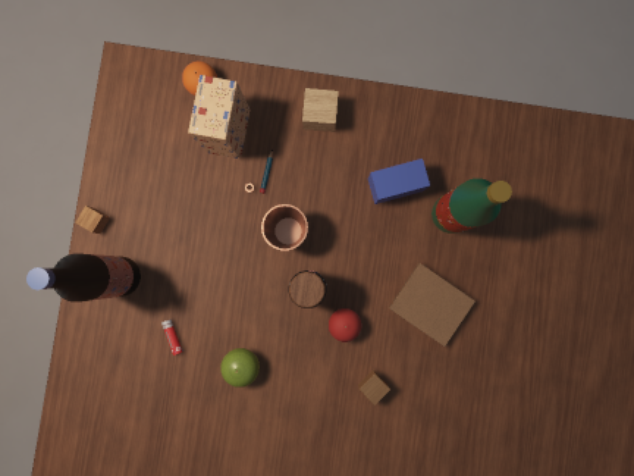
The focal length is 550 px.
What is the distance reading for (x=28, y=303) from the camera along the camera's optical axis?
1746 mm

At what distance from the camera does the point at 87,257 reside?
86.7 centimetres

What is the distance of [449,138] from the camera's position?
3.484 ft

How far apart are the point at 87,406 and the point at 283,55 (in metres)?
1.213

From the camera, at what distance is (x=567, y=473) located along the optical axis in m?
1.020

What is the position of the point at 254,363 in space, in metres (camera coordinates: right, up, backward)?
(-0.112, -0.226, -0.993)

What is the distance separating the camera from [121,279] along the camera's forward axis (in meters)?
0.955

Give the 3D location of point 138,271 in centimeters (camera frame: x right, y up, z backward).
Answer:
(-33.6, -6.2, -104.8)

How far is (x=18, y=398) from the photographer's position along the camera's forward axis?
1.729m

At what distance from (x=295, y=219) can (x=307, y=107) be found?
208 millimetres

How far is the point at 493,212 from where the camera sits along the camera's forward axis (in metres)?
0.837

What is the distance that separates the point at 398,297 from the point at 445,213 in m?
0.188

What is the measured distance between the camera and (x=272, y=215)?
987mm

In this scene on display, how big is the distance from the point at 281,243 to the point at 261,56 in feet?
3.138

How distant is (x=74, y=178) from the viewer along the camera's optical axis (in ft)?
5.798

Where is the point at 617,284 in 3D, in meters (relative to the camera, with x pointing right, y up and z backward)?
(0.580, -0.089, -1.040)
